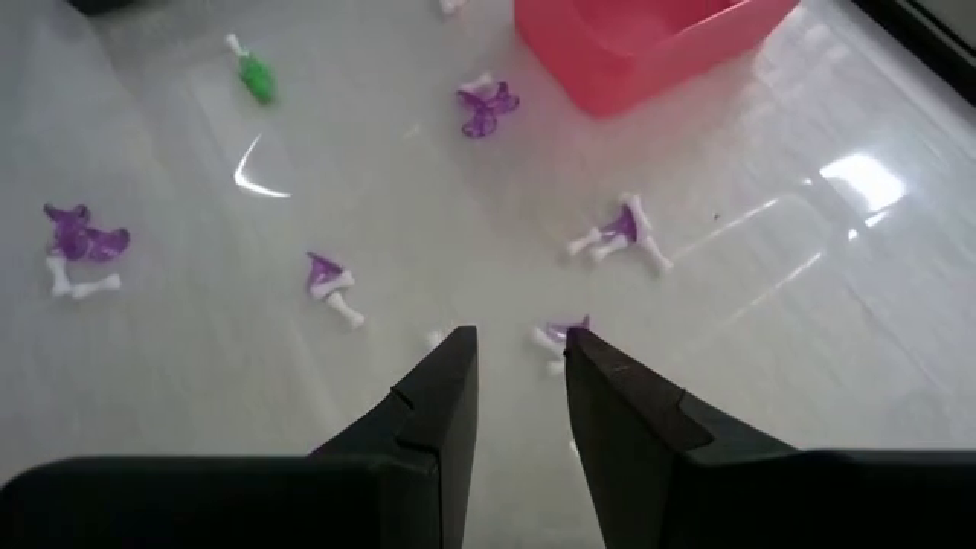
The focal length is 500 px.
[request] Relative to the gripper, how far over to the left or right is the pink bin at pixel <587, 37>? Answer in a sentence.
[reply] The lateral offset of the pink bin at pixel <587, 37> from the gripper fingertips is 47 mm to the right.
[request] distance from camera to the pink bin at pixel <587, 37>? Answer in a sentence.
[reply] From where the picture was taken, the pink bin at pixel <587, 37> is about 282 mm away.
